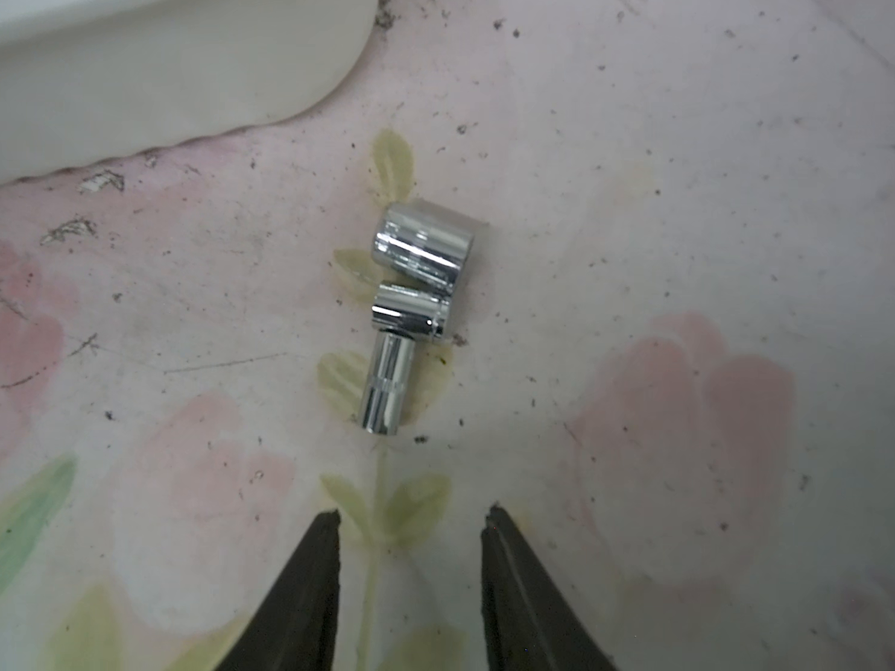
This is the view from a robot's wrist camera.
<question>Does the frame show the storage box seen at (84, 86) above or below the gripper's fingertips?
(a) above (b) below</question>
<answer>(a) above</answer>
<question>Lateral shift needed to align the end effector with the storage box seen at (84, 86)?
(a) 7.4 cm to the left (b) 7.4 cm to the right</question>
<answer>(a) 7.4 cm to the left</answer>
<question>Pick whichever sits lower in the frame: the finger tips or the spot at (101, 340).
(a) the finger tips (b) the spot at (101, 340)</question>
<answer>(a) the finger tips</answer>
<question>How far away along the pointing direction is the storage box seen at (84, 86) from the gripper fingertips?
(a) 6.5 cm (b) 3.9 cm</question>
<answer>(b) 3.9 cm</answer>
